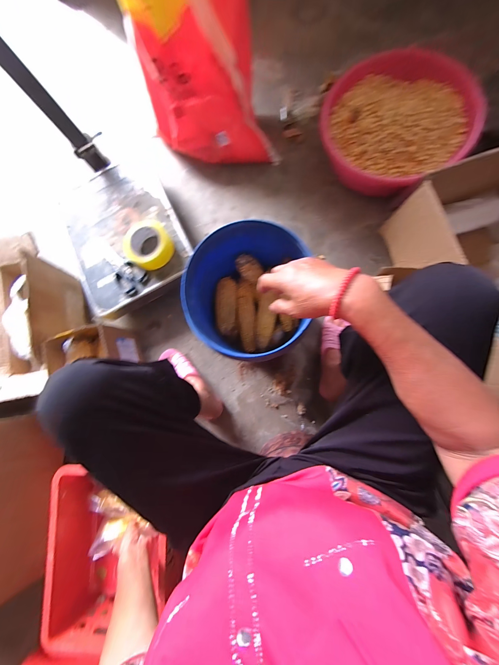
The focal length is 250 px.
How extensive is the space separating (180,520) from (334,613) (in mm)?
265

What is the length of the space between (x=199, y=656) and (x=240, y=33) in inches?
42.01

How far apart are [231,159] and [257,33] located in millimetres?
416

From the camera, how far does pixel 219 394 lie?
691 mm

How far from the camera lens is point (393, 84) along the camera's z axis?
0.644 m

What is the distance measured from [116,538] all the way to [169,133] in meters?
1.065

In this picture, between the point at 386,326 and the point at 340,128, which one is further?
the point at 340,128

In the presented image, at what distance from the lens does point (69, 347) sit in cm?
56.1

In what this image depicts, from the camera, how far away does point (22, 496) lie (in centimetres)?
55.5

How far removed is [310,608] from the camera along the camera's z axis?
6.51 inches

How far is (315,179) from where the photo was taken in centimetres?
73.7

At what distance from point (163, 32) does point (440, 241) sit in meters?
0.744

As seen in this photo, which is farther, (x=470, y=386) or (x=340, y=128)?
(x=340, y=128)

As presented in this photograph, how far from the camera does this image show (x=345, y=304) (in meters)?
0.243

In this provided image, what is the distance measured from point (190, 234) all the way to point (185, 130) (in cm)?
27.0

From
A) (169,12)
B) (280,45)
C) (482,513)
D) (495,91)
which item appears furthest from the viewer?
(280,45)

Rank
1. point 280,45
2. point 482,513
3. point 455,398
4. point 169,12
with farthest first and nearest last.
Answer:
point 280,45 > point 169,12 > point 455,398 > point 482,513

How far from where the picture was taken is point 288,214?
0.743 meters

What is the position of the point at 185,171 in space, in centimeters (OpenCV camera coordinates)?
(-20.3, -51.4, 78.7)

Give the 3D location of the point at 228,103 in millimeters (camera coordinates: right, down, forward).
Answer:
(-53, -584, 629)

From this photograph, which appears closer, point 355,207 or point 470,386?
point 470,386

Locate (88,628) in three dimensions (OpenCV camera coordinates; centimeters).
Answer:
(-36.2, 66.4, 55.3)

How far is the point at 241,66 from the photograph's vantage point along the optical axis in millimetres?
664
